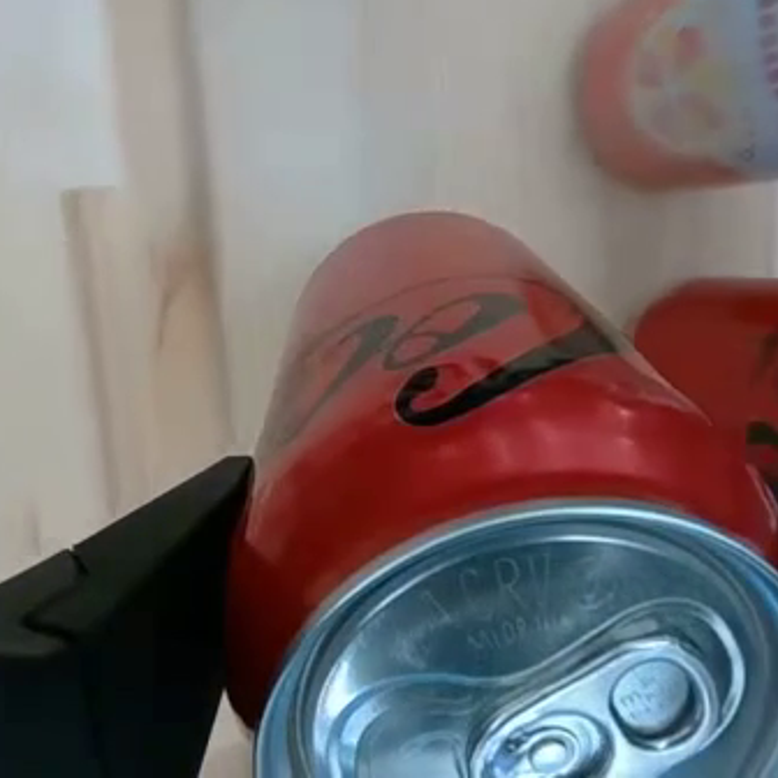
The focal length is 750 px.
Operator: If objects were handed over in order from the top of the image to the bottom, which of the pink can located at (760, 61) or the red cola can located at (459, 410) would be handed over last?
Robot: The red cola can
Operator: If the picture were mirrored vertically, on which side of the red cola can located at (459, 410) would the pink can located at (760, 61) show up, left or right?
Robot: Right
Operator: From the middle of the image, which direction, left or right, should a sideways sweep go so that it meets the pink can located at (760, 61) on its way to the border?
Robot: Right
